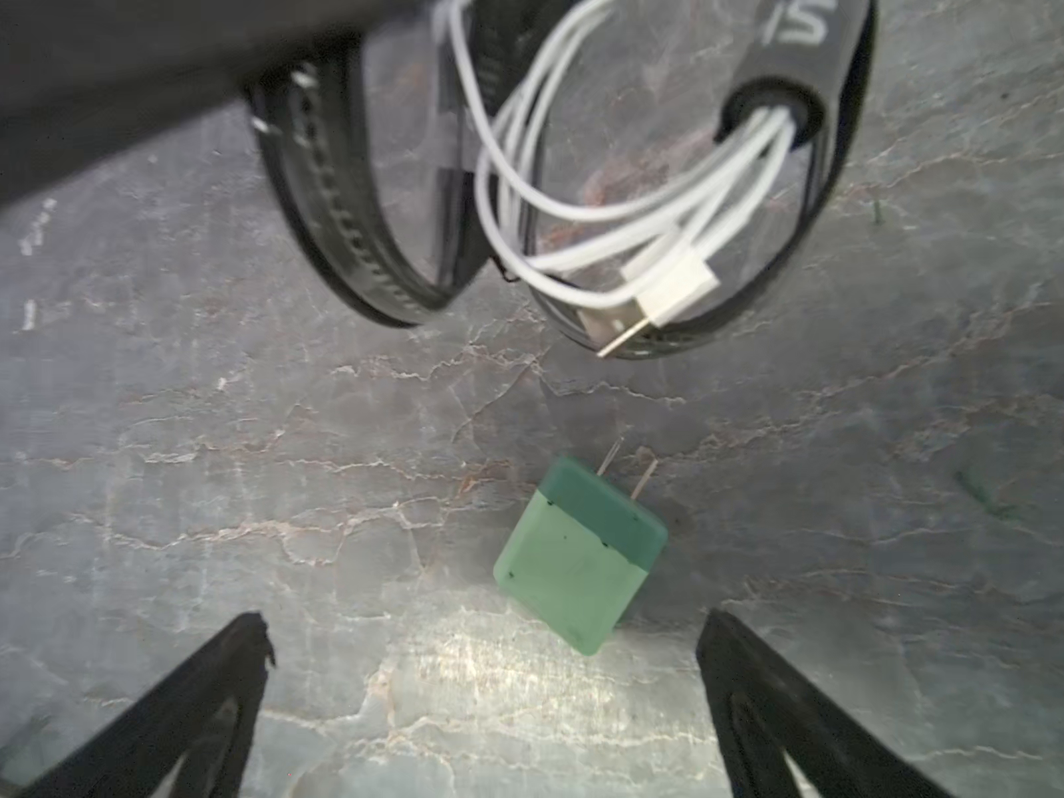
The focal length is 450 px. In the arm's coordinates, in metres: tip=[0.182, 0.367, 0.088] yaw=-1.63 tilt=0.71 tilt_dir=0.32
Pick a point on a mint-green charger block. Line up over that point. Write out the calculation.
Mint-green charger block: pixel (577, 558)
Spot straight below the gripper: (533, 585)
Gap right in the image ≈ 0.015 m
Gap up in the image ≈ 0.009 m
Image right, in the arm's axes = (cos(yaw), sin(yaw)) = (cos(-1.63), sin(-1.63)) = (-0.059, -0.998)
Image up, in the arm's axes = (-sin(yaw), cos(yaw)) = (0.998, -0.059)
Move = gap right × image right + gap up × image up = 0.015 × (-0.059, -0.998) + 0.009 × (0.998, -0.059) = (0.008, -0.016) m
Target = tip + move = (0.182, 0.367) + (0.008, -0.016) = (0.190, 0.351) m
Distance to move = √(0.008² + (-0.016)²) = 0.018 m
Already lined up (within 0.02 m)? 0.018 < 0.02, so yes
